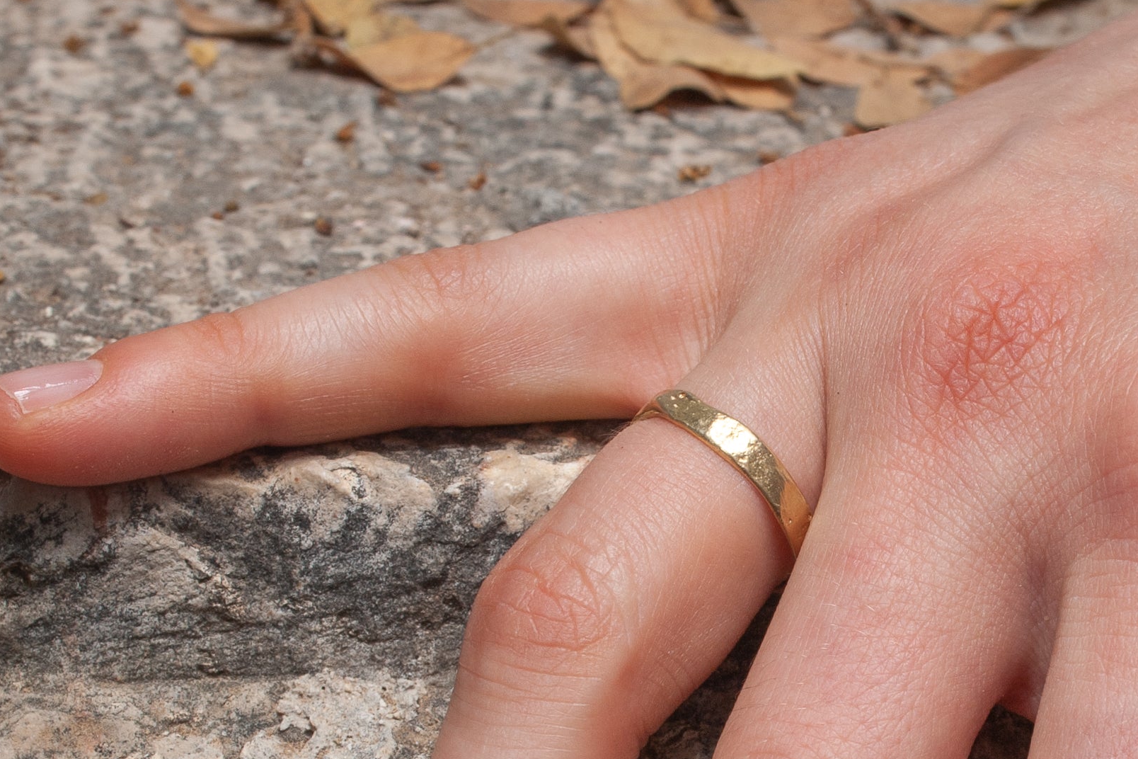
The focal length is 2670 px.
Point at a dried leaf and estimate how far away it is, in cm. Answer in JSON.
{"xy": [687, 35], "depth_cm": 32.5}
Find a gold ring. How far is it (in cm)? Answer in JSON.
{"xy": [739, 456], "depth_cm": 23.2}
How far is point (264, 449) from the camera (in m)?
0.248
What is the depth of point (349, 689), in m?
0.247
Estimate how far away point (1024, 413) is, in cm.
22.3
